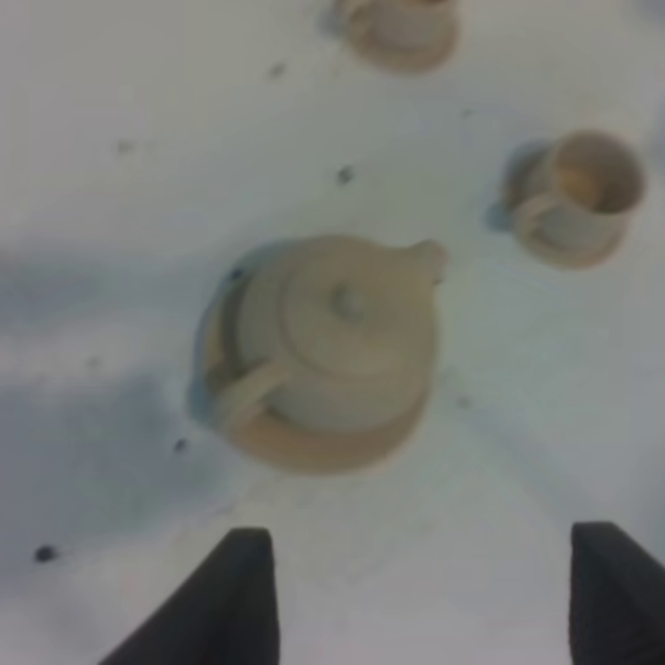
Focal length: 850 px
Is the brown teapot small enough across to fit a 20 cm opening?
Yes.
